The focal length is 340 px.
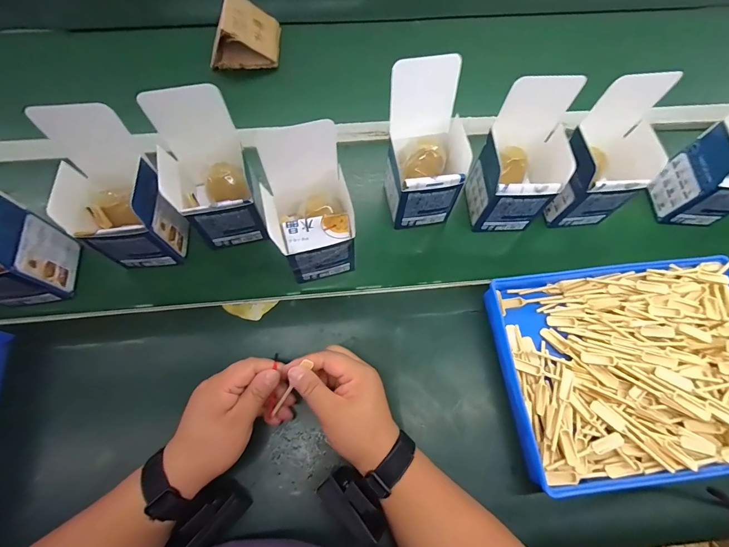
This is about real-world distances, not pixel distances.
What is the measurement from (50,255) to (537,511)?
2.040 ft

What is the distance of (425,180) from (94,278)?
17.62 inches

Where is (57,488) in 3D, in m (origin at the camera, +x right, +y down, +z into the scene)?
(-0.360, 0.252, 0.395)

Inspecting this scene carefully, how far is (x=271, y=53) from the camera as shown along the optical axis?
60.8 cm

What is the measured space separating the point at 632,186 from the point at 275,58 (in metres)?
0.601

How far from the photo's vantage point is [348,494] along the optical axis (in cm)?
32.0

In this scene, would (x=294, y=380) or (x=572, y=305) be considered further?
(x=572, y=305)

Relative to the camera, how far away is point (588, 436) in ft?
1.209

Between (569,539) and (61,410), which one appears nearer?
(569,539)

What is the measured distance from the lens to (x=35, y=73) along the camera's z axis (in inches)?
23.71

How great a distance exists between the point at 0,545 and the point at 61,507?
0.055m

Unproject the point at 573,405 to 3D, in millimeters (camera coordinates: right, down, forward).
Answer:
(236, 150, 382)

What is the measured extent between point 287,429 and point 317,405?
0.093 meters

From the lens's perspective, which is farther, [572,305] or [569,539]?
[572,305]

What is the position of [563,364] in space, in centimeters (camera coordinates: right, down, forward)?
(23.8, 10.9, 40.3)

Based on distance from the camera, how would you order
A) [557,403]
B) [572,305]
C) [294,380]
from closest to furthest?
[294,380] → [557,403] → [572,305]

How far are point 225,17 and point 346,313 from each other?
0.528 metres

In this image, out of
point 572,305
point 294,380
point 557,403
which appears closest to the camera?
point 294,380

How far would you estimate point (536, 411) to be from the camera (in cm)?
38.1

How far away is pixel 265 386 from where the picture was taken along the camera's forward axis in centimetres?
34.1

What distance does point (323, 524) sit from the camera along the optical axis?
0.351 metres

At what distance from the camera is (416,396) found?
40.7 centimetres

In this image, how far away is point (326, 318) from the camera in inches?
17.11
